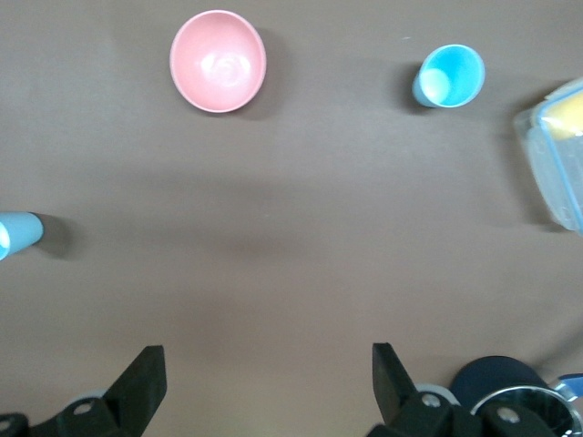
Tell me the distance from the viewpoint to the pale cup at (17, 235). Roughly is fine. Roughly 0.55 metres.
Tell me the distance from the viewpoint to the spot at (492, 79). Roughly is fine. Roughly 0.52 metres.
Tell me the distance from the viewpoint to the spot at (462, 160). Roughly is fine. Roughly 0.54 metres.
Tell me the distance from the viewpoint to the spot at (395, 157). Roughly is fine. Roughly 0.55 metres.
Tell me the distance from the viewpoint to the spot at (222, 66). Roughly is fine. Roughly 0.54 metres.
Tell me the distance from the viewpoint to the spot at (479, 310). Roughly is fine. Roughly 0.59 metres.
